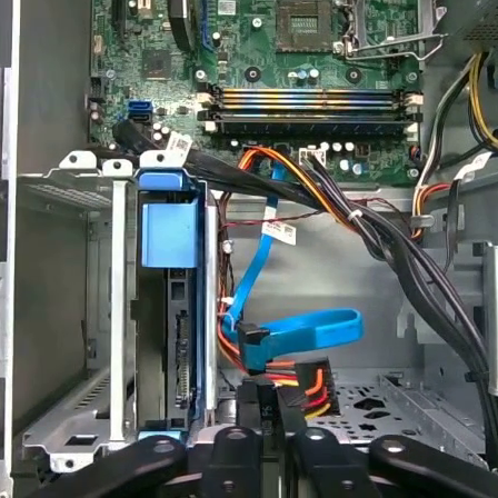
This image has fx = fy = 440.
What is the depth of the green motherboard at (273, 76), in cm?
32.5
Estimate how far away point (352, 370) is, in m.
0.337
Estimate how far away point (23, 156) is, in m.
0.200
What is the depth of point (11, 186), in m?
0.170
